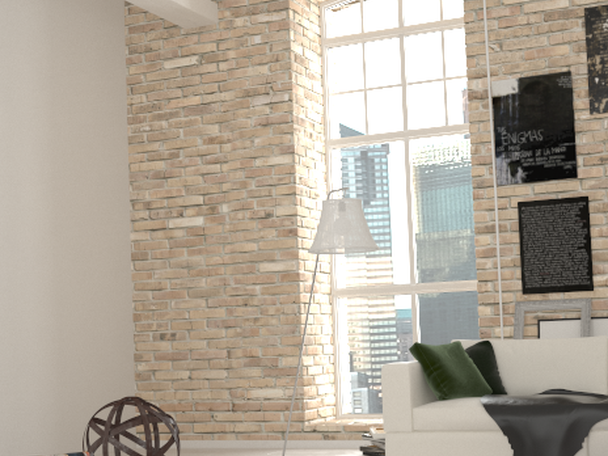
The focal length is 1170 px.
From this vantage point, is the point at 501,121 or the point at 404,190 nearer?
the point at 501,121

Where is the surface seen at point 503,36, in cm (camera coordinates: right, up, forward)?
(148, 142, 875)

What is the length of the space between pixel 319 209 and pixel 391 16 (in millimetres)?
1733

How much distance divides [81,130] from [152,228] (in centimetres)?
105

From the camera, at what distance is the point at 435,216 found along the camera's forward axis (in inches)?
377

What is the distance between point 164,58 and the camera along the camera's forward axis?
9929 millimetres

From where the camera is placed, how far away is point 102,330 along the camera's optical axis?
942 centimetres

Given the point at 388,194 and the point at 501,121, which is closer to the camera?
the point at 501,121

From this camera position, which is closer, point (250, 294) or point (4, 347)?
point (4, 347)

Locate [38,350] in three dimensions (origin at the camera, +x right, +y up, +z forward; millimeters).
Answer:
(-1971, -909, 8614)

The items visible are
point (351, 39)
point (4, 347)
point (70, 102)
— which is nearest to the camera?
point (4, 347)

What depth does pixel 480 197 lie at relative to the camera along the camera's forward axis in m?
8.74

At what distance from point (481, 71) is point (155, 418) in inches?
155

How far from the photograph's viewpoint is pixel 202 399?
9533 mm

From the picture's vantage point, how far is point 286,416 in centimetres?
922

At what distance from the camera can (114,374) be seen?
31.3 feet

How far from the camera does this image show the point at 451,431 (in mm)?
6541

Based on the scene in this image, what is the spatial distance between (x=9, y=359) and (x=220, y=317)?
189 cm

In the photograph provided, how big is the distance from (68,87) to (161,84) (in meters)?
0.94

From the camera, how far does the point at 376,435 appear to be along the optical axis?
7.94 m

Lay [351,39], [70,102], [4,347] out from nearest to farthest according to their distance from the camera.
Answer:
[4,347] → [70,102] → [351,39]

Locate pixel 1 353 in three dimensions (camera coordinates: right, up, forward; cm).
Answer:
(-214, -89, 823)

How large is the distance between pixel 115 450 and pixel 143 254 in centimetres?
333
